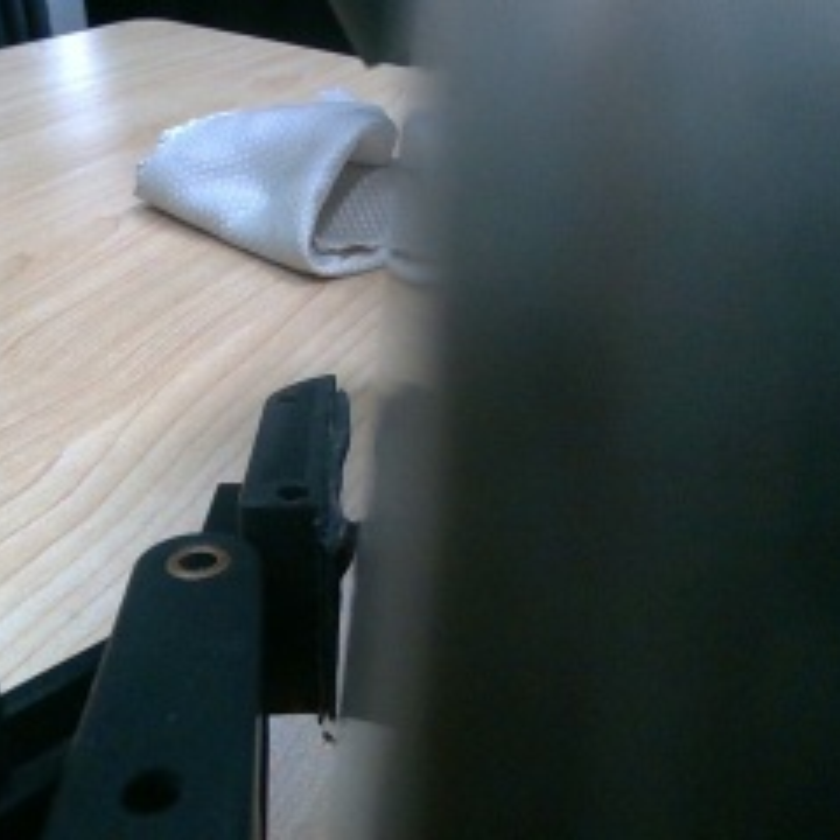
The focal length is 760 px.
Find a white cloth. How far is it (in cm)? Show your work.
Position in the image: (274, 176)
Edge pixels: (138, 189), (393, 189)
Span in the image = 393 - 138 = 255 px
True span ~ 9.9 cm
Depth = focal length * true span / span in the image = 760 * 9.9 / 255 = 29.5 cm
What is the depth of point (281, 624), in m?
0.090
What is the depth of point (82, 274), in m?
0.264
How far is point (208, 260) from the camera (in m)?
0.274
